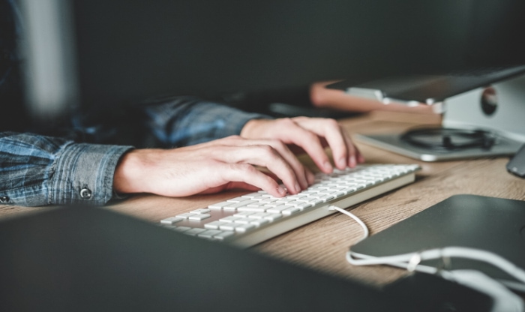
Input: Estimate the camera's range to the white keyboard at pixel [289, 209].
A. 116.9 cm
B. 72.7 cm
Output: B. 72.7 cm
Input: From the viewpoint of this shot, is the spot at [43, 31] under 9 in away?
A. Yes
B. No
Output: B. No
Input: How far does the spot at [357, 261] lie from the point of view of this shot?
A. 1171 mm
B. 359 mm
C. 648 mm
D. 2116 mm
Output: C. 648 mm
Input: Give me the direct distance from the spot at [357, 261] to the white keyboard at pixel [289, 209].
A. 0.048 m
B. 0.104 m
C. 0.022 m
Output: B. 0.104 m
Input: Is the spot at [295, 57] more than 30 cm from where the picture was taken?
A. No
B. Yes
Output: B. Yes
